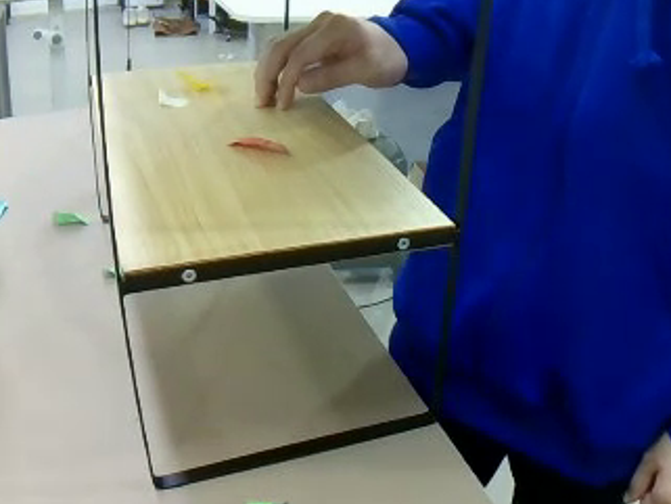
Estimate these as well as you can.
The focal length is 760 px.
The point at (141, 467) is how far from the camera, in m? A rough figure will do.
From the lens, the point at (141, 467) is about 0.49 metres away.

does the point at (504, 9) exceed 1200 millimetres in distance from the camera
no

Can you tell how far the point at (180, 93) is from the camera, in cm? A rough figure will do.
The point at (180, 93) lies at roughly 67 centimetres from the camera.

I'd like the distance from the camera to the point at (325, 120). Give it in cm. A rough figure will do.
The point at (325, 120) lies at roughly 62 centimetres from the camera.

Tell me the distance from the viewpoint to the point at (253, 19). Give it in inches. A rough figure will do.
The distance between the lens and the point at (253, 19) is 69 inches.

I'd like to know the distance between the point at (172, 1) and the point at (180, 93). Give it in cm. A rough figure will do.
The actual distance between the point at (172, 1) and the point at (180, 93) is close to 581 centimetres.

